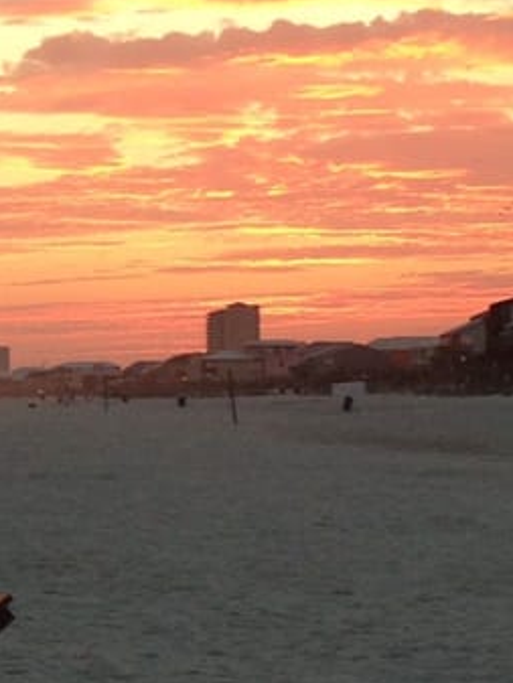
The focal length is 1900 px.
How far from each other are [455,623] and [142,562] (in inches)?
230

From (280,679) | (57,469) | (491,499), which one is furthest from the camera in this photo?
(57,469)

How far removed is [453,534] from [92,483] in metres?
15.8

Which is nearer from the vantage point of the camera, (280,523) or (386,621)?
(386,621)

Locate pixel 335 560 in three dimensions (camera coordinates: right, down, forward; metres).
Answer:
(0.84, 2.31, 20.28)

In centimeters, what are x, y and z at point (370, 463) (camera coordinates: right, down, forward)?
(270, 289, 4540)

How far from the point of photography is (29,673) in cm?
1274

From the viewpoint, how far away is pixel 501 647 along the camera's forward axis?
13.9 metres

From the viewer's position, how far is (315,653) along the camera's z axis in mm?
13629

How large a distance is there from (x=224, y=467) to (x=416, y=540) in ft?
73.2

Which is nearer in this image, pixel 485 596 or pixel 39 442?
pixel 485 596

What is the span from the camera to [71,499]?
32.2 meters

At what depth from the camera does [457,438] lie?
215 feet

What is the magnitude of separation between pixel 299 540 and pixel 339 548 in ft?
3.92

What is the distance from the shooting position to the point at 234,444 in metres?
63.1

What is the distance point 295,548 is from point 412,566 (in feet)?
7.96

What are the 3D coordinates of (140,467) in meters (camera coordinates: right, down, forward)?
(-2.80, 3.04, 46.22)

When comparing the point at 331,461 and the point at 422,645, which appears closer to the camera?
the point at 422,645

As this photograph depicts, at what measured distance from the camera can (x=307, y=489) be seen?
3373 cm

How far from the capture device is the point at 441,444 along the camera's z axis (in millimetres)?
59829

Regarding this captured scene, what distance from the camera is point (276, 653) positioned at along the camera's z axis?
1362cm

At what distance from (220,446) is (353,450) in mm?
7822

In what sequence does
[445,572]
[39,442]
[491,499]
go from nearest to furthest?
1. [445,572]
2. [491,499]
3. [39,442]
